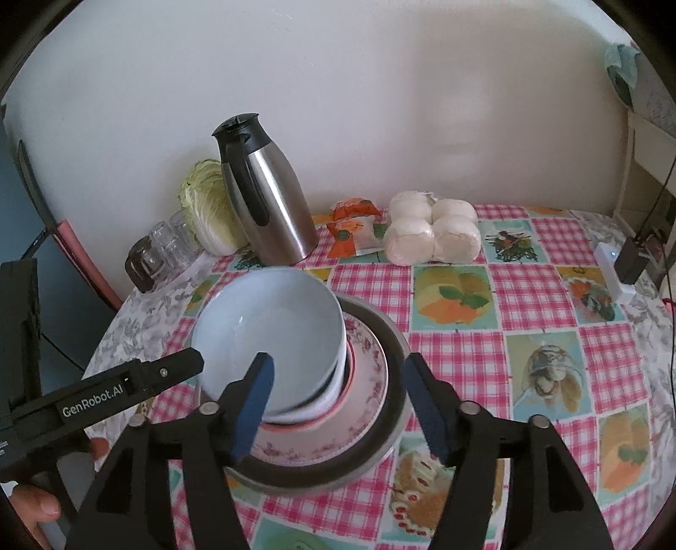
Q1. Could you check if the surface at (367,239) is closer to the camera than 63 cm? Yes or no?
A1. Yes

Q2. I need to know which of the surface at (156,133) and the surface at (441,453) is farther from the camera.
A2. The surface at (156,133) is further away.

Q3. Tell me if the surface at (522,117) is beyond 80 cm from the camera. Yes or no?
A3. No

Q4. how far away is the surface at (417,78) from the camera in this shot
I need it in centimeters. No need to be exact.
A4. Roughly 33 cm.

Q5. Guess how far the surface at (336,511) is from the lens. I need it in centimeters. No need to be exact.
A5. It's roughly 19 cm from the lens.

